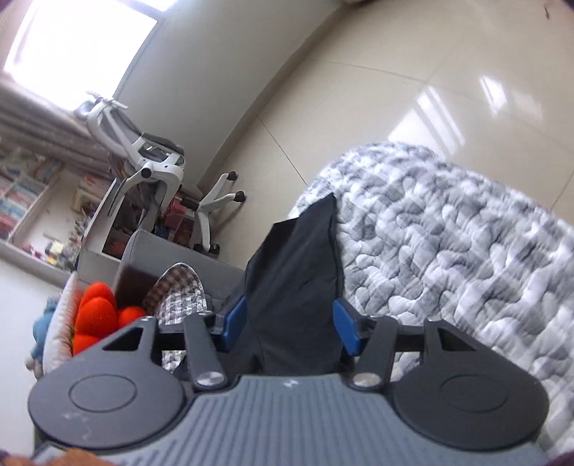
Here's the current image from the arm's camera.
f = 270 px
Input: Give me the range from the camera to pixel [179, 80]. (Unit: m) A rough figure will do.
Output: approx. 1.59 metres
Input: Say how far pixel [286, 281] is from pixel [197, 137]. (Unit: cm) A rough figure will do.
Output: approx. 200 centimetres
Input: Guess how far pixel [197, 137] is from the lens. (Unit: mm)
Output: approx. 1921 millimetres
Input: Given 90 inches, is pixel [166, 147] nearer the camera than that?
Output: yes
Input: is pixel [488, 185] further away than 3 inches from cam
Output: yes
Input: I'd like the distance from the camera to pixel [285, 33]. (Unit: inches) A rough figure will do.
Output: approx. 61 inches
